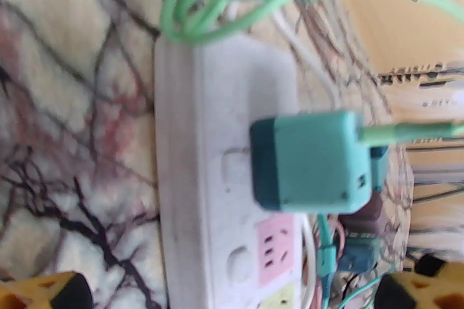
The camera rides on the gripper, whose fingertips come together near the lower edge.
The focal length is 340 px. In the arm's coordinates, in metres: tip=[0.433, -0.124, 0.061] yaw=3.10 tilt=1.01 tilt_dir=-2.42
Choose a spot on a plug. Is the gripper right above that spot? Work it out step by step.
Plug: at (311, 166)
Where the gripper would land: (122, 258)
Offset right in the image ≈ 0.043 m
Offset up in the image ≈ 0.038 m
Image right, in the arm's axes = (cos(yaw), sin(yaw)) = (cos(3.10), sin(3.10)) = (-0.999, 0.042)
Image up, in the arm's axes = (-sin(yaw), cos(yaw)) = (-0.042, -0.999)
Move = offset right × image right + offset up × image up = 0.043 × (-0.999, 0.042) + 0.038 × (-0.042, -0.999) = (-0.045, -0.036) m
Goal = tip + move = (0.433, -0.124) + (-0.045, -0.036) = (0.388, -0.160) m
Length of the move = √((-0.045)² + (-0.036)²) = 0.058 m
Lined up (within 0.02 m)? 0.058 ≥ 0.02, so no
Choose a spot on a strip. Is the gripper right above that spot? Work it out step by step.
Strip: at (193, 196)
Where the gripper would land: (122, 258)
Offset right in the image ≈ 0.016 m
Offset up in the image ≈ 0.027 m
Image right, in the arm's axes = (cos(yaw), sin(yaw)) = (cos(3.10), sin(3.10)) = (-0.999, 0.042)
Image up, in the arm's axes = (-sin(yaw), cos(yaw)) = (-0.042, -0.999)
Move = offset right × image right + offset up × image up = 0.016 × (-0.999, 0.042) + 0.027 × (-0.042, -0.999) = (-0.017, -0.026) m
Goal = tip + move = (0.433, -0.124) + (-0.017, -0.026) = (0.416, -0.150) m
Length of the move = √((-0.017)² + (-0.026)²) = 0.031 m
Lined up (within 0.02 m)? 0.031 ≥ 0.02, so no
